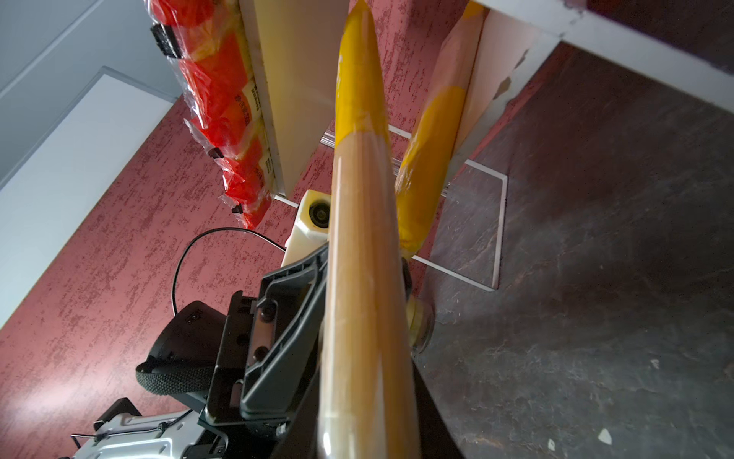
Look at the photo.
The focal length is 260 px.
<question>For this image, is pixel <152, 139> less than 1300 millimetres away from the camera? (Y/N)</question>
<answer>Y</answer>
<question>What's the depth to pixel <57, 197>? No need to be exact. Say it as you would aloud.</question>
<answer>Seven hundred twenty-four millimetres</answer>
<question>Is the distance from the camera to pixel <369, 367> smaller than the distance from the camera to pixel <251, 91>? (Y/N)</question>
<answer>Y</answer>
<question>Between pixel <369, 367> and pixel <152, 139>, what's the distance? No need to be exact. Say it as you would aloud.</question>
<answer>One thousand thirty-one millimetres</answer>
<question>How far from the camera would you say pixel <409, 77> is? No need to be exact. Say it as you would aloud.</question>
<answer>Five hundred seventy-eight millimetres</answer>
